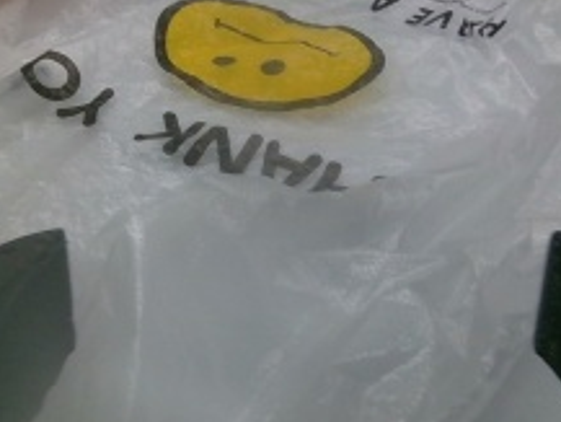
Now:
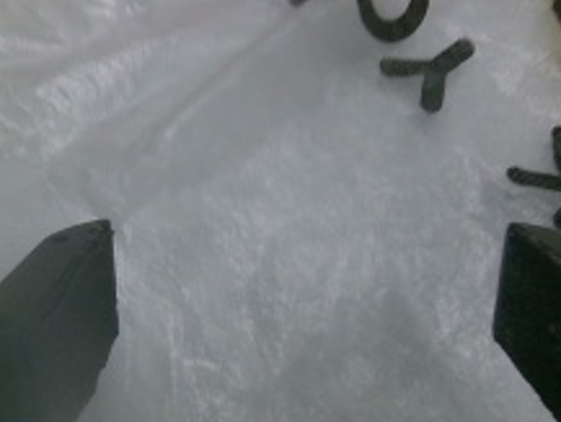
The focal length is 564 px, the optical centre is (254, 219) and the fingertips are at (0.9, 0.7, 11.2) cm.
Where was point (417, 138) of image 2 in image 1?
[82, 139]
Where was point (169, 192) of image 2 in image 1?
out of view
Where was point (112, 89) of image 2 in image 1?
out of view
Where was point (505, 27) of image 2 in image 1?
[130, 77]
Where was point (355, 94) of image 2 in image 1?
[43, 130]
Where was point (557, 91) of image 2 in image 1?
[164, 98]
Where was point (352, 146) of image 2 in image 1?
[44, 153]
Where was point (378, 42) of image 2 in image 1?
[52, 101]
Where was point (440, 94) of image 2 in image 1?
[94, 116]
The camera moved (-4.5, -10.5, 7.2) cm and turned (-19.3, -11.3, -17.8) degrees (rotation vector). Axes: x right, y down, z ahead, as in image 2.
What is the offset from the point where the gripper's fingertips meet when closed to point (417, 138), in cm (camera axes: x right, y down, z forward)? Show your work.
Match in image 1: (82, 139)
Lens distortion: small
Without the rotation = (82, 139) rotated by (19.3, 11.3, 17.8) degrees = (250, -101)
Parallax in y = -101 − 138 = -239 px
Pixels from centre = -101 − 219 = -320 px
Depth = (focal length × move down − pixels from centre × move ahead) ÷ parallax = (564 × (-10.5) − (-320) × 7.2) ÷ (-239) = (-5922 − (-2304)) ÷ (-239) = -3618 ÷ (-239) = 15.1 cm
Right of the camera = (x − centre x) × depth ÷ focal length = (417 − 254) × 15.1 ÷ 564 = 4.4 cm
Down from the camera = (y − centre y) × depth ÷ focal length = (138 − 219) × 15.1 ÷ 564 = -2.2 cm
From the fingertips = (right, down, depth) − fingertips = (4.4, -2.2, 15.1) − (0.9, 0.7, 11.2) = (3.5, -2.9, 3.9) cm
Would the fingertips close on that exact spot? no
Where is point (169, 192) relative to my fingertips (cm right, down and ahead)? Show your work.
Match in image 1: out of view, so can't triangulate
Depth by eye ≈ 14.5 cm
Right of the camera = (x − centre x) × depth ÷ focal length = (169 − 254) × 14.5 ÷ 564 = -2.2 cm
Down from the camera = (y − centre y) × depth ÷ focal length = (192 − 219) × 14.5 ÷ 564 = -0.7 cm
From the fingertips = (right, down, depth) − fingertips = (-2.2, -0.7, 14.5) − (0.9, 0.7, 11.2) = (-3.1, -1.4, 3.3) cm
Would the fingertips close on that exact spot? no
